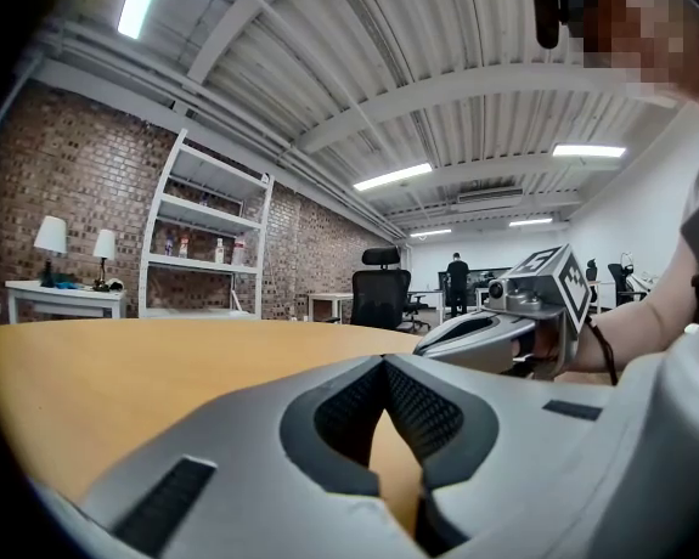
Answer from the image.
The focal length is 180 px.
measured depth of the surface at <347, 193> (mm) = 3207
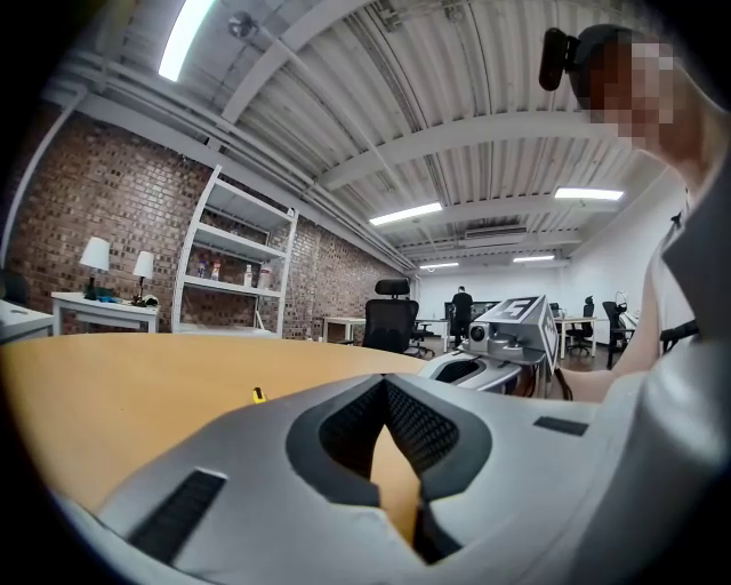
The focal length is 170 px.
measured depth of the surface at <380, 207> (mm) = 3233
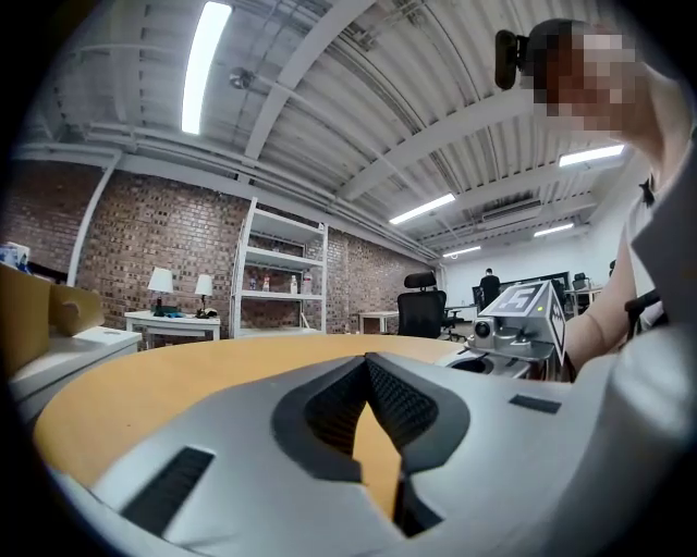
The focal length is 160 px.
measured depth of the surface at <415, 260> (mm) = 5301
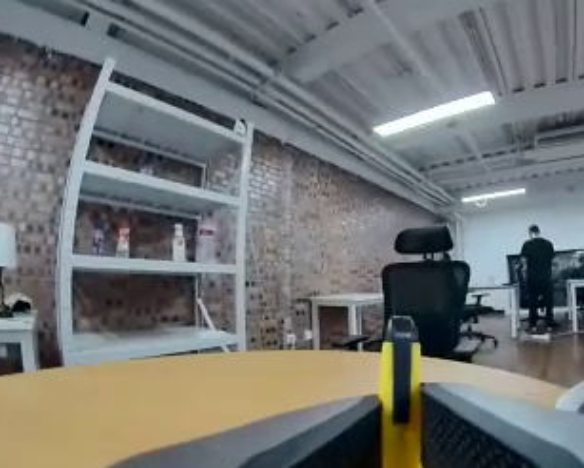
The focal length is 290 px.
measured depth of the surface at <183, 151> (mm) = 2210
